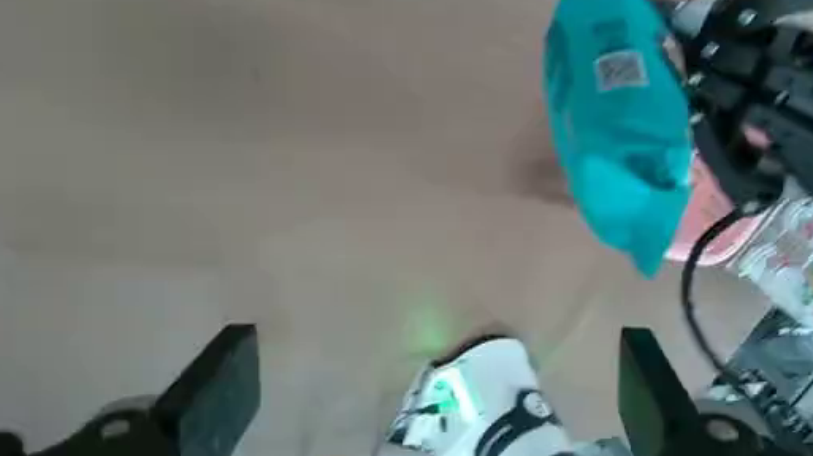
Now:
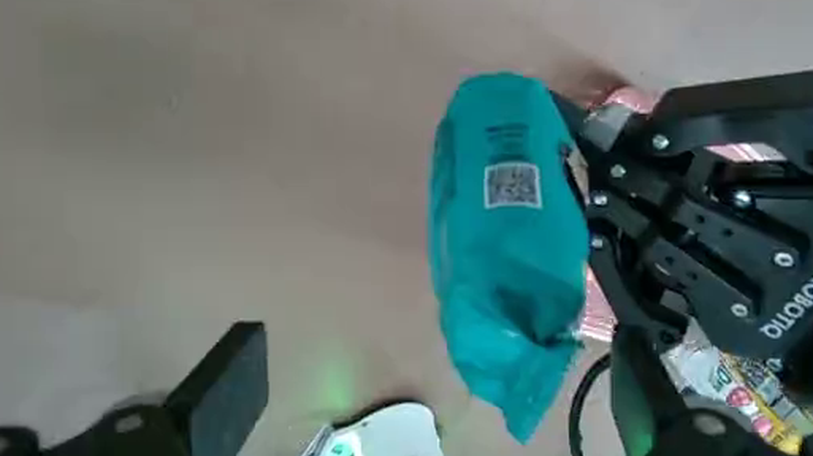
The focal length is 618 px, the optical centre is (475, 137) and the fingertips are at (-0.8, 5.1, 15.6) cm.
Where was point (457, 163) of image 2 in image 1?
[570, 58]
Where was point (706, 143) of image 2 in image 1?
[787, 13]
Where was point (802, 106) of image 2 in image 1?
out of view
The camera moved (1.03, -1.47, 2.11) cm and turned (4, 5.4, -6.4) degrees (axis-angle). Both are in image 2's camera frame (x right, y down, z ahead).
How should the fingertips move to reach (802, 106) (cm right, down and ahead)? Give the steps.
Same point in image 1: out of view, so can't triangulate
Depth ~ 17.9 cm
Right of the camera = (x - centre x) * depth / focal length = (802 - 475) * 17.9 / 618 = 9.5 cm
Down from the camera = (y - centre y) * depth / focal length = (106 - 137) * 17.9 / 618 = -0.9 cm
From the fingertips = (right, down, depth) - fingertips = (9.5, -0.9, 17.9) - (-0.8, 5.1, 15.6) = (10.3, -6.0, 2.3) cm
Between the fingers? no
